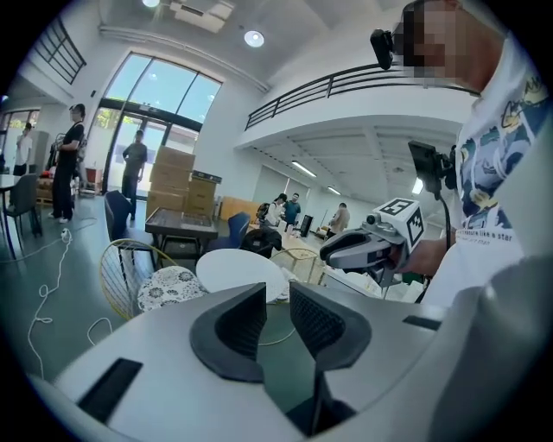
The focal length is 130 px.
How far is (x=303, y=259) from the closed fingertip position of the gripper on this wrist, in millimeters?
1728

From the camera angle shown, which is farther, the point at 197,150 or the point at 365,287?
the point at 197,150

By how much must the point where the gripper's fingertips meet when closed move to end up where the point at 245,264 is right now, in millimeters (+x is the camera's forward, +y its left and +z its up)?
(672, 211, -223)

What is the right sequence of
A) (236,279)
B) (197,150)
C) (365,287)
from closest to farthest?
(236,279) < (365,287) < (197,150)

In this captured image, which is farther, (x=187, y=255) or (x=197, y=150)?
(x=197, y=150)

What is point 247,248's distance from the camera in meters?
1.53

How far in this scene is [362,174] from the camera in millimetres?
3502

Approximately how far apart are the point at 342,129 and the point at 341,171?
7.510 feet

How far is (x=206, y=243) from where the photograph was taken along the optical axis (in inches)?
45.72

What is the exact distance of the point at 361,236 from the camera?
0.678 ft

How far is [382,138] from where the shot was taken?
1.62 m

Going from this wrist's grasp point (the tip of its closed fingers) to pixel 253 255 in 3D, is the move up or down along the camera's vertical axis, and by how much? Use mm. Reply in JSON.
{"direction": "down", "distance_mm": 199}

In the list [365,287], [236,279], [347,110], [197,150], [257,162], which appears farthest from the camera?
[257,162]

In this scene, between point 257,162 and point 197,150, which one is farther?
point 257,162

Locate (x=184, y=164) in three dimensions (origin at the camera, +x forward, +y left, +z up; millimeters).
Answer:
(2224, 1923, 1154)

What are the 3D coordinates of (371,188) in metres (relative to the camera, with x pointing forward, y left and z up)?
(4.244, -3.522, 1.207)

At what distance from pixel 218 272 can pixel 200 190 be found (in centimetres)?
261.7

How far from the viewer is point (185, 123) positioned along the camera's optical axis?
9.687ft

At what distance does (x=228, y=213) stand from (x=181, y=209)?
87.66 inches

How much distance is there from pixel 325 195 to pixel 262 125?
15.847ft

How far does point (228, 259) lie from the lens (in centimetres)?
77.1

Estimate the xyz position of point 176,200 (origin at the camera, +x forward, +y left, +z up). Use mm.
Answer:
(2138, 1958, 384)

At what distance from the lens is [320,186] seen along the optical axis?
6.54m

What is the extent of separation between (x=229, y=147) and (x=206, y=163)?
3.152ft

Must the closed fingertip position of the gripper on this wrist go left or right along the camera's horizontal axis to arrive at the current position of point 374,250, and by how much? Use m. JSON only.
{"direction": "right", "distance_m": 0.128}

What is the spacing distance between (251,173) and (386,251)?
5.06m

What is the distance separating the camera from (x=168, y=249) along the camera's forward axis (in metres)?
1.10
